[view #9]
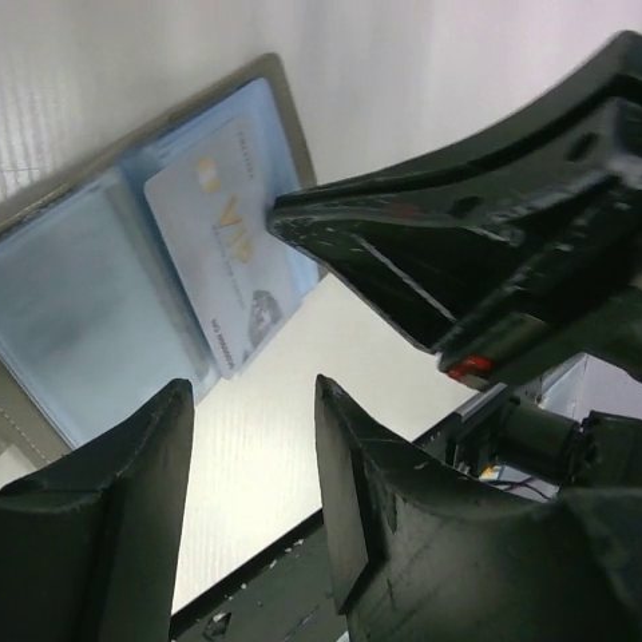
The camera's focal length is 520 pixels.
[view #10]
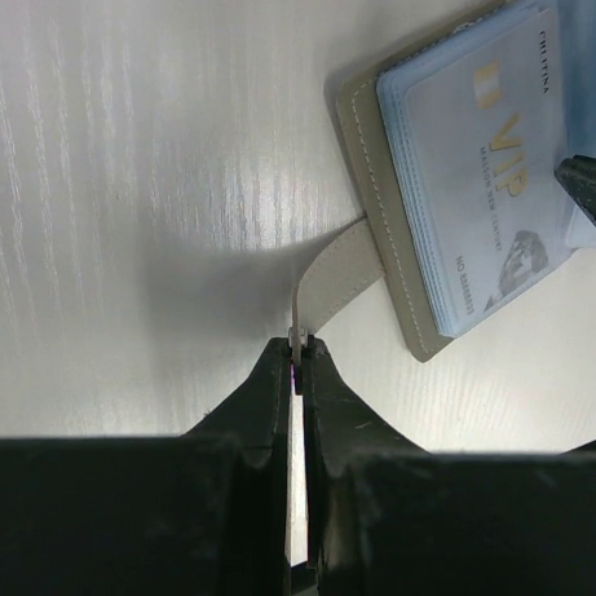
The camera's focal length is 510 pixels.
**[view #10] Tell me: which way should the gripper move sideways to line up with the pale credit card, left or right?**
right

